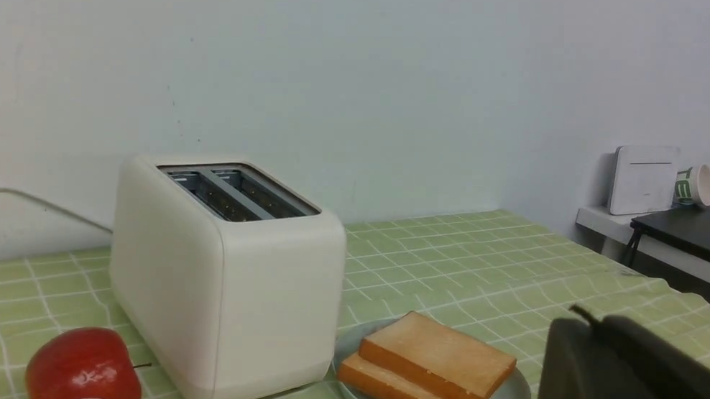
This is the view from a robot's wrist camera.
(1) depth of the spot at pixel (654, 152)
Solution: 1384 millimetres.
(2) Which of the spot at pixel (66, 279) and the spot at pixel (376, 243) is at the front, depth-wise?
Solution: The spot at pixel (66, 279).
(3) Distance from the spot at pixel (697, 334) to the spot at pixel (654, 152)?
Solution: 642 millimetres.
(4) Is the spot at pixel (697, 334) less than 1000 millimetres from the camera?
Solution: Yes.
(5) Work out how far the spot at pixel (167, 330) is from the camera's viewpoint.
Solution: 528 millimetres.
